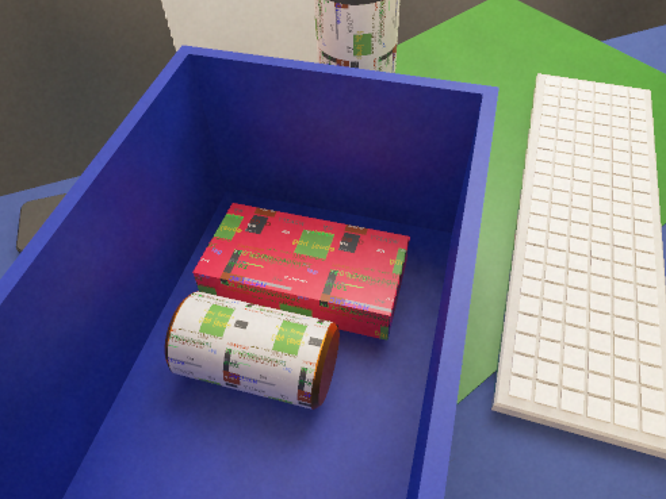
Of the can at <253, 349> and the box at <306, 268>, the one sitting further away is the box.
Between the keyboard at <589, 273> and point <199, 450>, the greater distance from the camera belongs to the keyboard at <589, 273>.
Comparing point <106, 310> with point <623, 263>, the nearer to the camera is point <106, 310>.
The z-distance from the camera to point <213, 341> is 0.400 m.
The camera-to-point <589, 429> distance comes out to 0.405 m.
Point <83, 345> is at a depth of 0.384 m.
